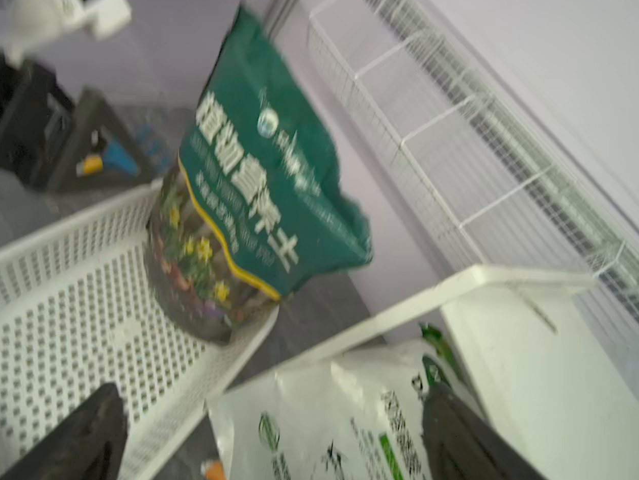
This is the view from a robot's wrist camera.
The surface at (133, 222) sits 426 millimeters from the camera.
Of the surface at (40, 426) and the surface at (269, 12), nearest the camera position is the surface at (40, 426).
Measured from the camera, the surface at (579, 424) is 247 millimeters away.
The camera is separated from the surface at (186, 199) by 344 millimeters.
